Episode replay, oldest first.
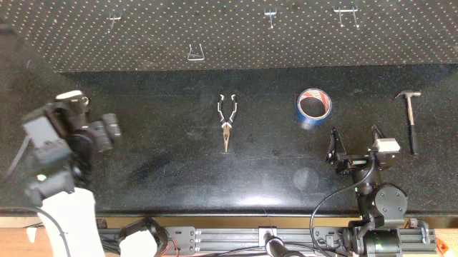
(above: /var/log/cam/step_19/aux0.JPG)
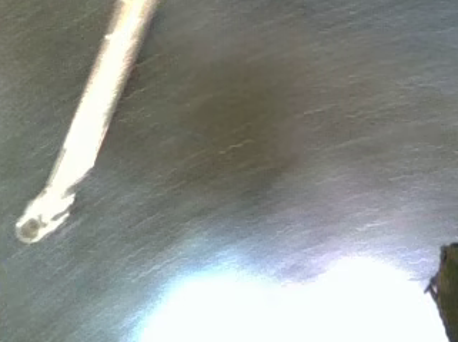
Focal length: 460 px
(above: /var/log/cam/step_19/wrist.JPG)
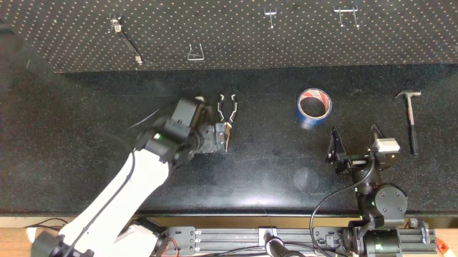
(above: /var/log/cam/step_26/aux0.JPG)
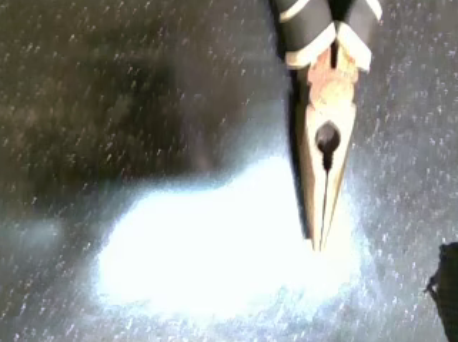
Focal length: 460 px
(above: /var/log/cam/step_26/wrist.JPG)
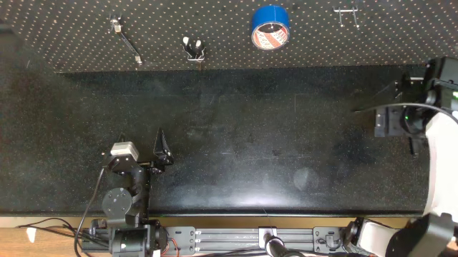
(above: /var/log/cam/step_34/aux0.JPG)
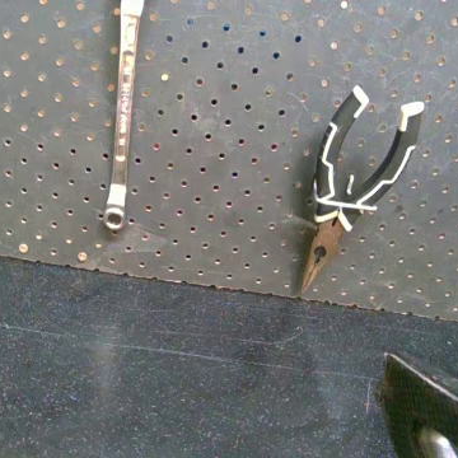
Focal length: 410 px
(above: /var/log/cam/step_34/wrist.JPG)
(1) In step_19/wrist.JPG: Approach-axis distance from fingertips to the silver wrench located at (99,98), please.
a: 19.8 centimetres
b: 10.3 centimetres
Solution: a
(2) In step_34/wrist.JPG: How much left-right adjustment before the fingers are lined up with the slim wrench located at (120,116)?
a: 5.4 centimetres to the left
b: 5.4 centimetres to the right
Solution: a
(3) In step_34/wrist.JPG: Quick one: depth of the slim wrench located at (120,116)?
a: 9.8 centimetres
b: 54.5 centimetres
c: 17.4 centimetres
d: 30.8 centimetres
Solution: d
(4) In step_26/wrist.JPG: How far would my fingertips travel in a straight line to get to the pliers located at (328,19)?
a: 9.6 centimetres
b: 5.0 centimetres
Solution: a
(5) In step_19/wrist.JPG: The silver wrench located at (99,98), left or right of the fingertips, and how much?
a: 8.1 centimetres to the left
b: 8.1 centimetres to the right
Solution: a
